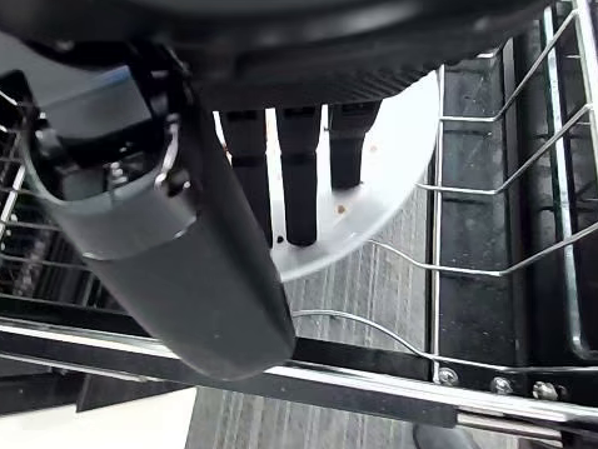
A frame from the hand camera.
<question>Which of these two is further from the camera: the point at <563, 405>, the point at <110, 289>?</question>
<answer>The point at <563, 405> is further away.</answer>
<question>Find the depth of the point at <193, 363>. Round it.</question>
<answer>Roughly 9 cm.</answer>
<question>Taking the point at <479, 402> as the reference, how far behind it is the point at <493, 55> in depth? Round it.</question>
<answer>Roughly 12 cm.</answer>
<question>In this picture, how far from the camera is the point at <264, 220>? Round it.</question>
<answer>Estimated at 15 cm.</answer>
